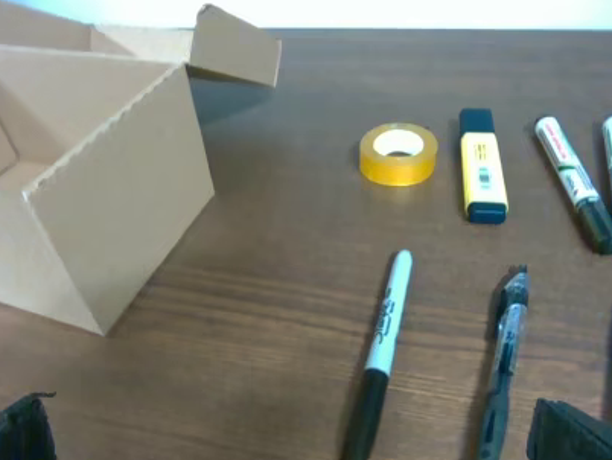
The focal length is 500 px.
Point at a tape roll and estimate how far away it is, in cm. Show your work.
Location: (399, 145)
Edges: (360, 154), (436, 154)
Span in the image = 436 - 360 = 76 px
Real span ≈ 5.3 cm
Depth = focal length * real span / span in the image = 500 * 5.3 / 76 = 34.9 cm
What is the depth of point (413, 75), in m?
0.472
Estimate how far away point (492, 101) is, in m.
0.426
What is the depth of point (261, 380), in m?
0.250
